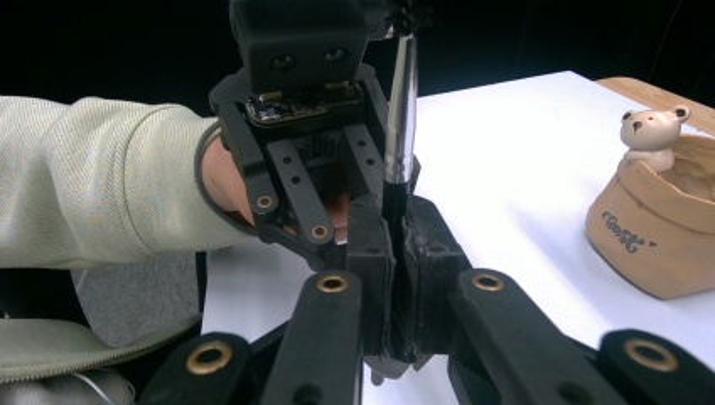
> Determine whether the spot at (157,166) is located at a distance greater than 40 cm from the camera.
No.
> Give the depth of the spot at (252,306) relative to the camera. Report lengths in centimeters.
24.9 cm.
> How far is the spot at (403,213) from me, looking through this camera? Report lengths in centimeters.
9.8 cm.
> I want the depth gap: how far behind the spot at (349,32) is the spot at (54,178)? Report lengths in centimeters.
9.3 cm.
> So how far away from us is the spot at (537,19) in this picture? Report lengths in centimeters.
114.3 cm.
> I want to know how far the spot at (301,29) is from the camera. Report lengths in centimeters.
13.9 cm.
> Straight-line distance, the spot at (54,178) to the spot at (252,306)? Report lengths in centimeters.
15.4 cm.
